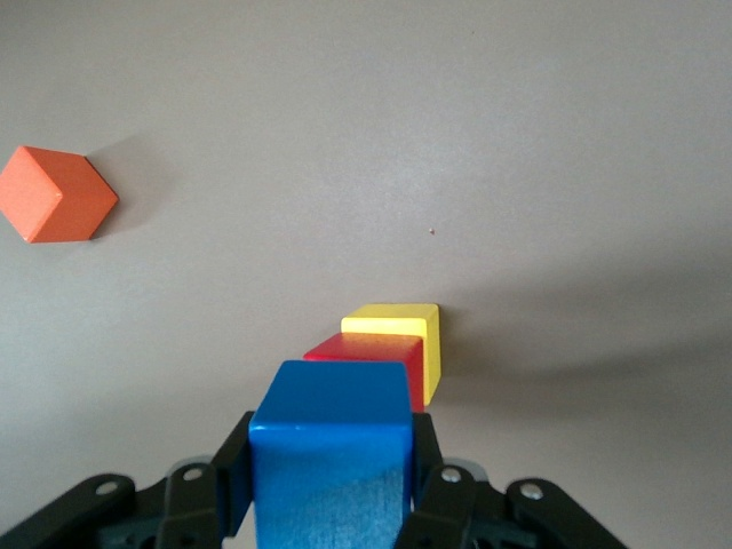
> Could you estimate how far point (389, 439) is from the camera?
About 12.6 centimetres from the camera.
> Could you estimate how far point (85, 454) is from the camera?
About 38.9 centimetres from the camera.
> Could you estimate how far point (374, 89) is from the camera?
About 28.2 centimetres from the camera.
